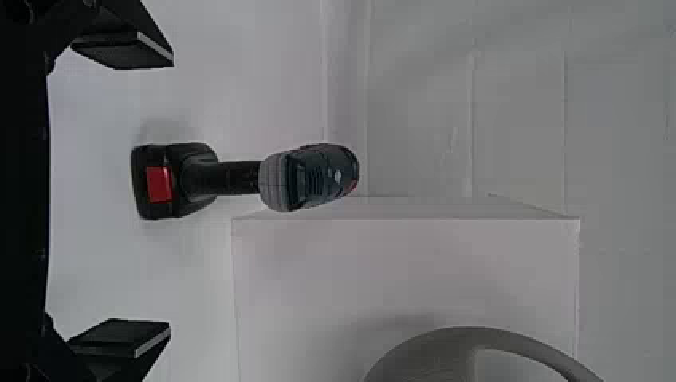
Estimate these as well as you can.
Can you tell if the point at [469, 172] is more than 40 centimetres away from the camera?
Yep
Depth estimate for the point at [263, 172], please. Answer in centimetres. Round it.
About 24 centimetres
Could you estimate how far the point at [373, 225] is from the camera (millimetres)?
About 408 millimetres
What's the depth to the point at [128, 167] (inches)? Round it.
About 11 inches
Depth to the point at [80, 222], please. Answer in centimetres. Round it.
About 24 centimetres
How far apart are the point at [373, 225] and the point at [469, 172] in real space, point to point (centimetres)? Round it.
About 64 centimetres
